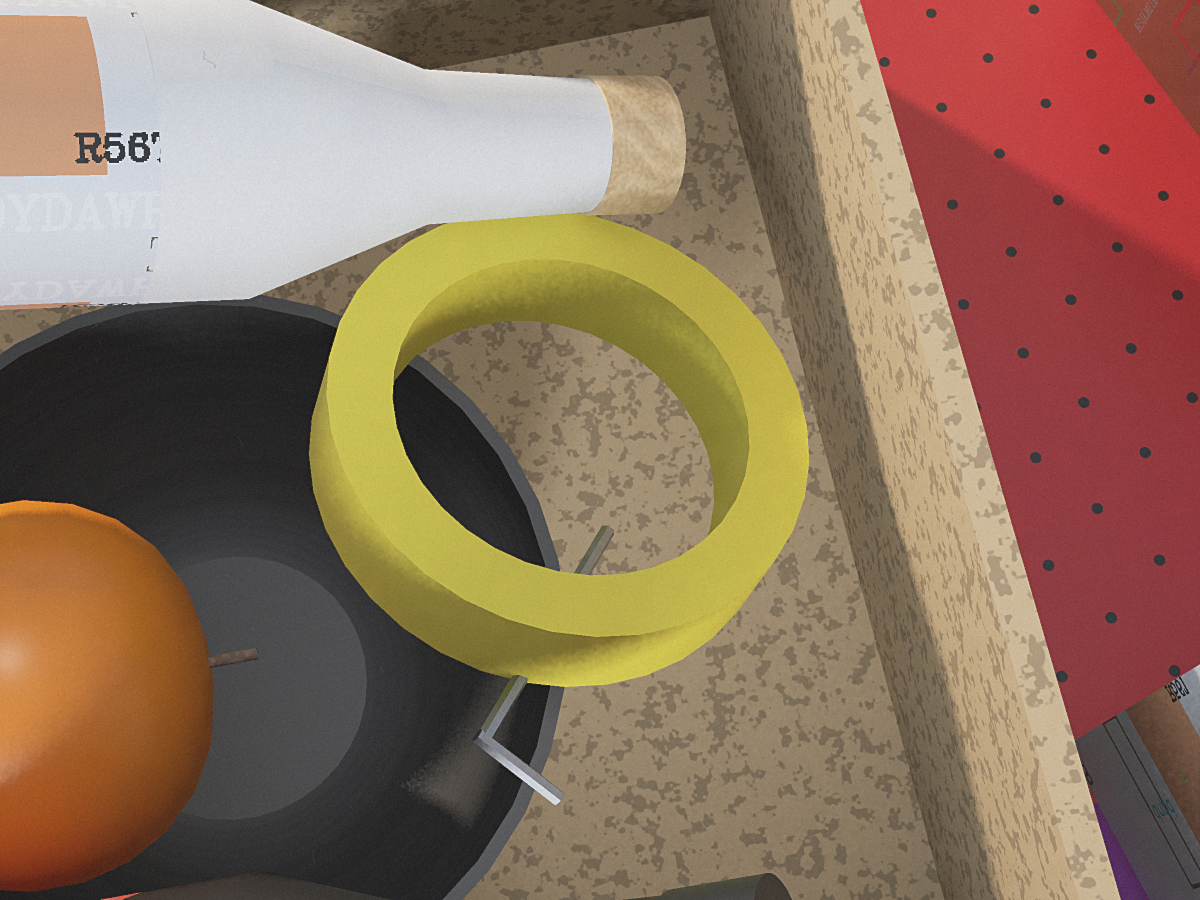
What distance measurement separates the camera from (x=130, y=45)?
14.65 inches

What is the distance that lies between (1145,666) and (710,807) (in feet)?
0.365

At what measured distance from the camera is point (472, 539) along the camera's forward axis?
0.396 meters

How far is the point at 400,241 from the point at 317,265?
0.357 feet

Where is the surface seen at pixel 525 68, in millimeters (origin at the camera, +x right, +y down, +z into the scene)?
(-19, -99, 527)

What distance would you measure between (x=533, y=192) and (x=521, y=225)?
17 mm

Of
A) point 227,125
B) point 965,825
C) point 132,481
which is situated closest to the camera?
point 227,125

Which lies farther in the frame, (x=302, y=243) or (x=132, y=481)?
(x=132, y=481)

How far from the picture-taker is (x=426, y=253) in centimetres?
42.8

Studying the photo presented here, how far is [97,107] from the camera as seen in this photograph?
0.365 m

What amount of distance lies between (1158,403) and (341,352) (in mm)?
216

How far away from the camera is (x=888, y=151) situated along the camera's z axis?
0.394 meters

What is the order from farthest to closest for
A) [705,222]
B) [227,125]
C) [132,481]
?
[705,222] > [132,481] > [227,125]

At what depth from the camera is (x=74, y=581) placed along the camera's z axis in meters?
0.394

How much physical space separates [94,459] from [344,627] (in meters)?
0.070

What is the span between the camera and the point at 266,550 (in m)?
0.485

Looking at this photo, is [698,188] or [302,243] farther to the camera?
[698,188]

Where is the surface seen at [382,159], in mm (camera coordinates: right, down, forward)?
(-43, -57, 397)

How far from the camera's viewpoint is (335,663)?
1.567 ft

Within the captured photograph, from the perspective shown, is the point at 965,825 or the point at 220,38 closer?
the point at 220,38

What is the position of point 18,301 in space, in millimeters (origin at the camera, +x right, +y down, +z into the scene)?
(-109, -28, 381)

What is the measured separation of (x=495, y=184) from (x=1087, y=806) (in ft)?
0.557

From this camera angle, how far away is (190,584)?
0.482 m
